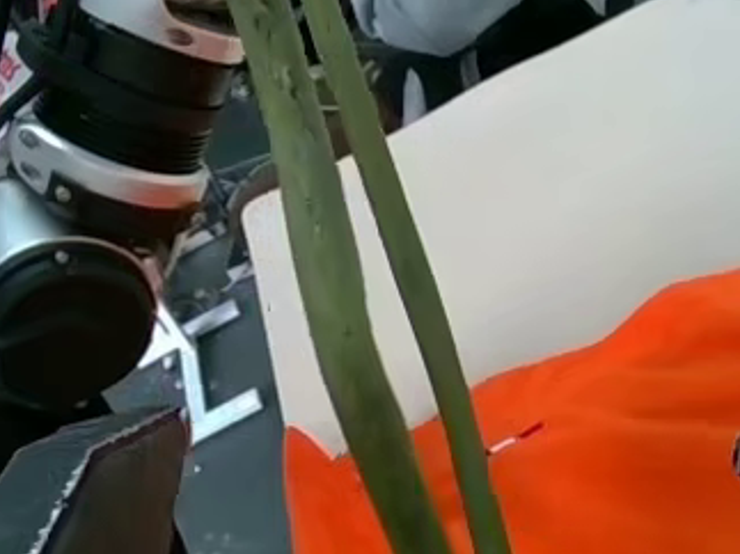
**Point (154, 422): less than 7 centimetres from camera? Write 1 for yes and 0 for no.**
0

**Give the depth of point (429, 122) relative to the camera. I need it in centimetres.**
From the lens, point (429, 122) is about 70.0 centimetres away.

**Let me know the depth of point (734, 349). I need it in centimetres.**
The range from the camera to point (734, 349) is 34.3 centimetres.

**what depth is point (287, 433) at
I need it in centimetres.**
Relative to the camera, point (287, 433) sits at a depth of 38.7 centimetres.

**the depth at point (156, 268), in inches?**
Point (156, 268) lies at roughly 12.7 inches from the camera.

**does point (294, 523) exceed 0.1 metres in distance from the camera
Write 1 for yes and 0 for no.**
1

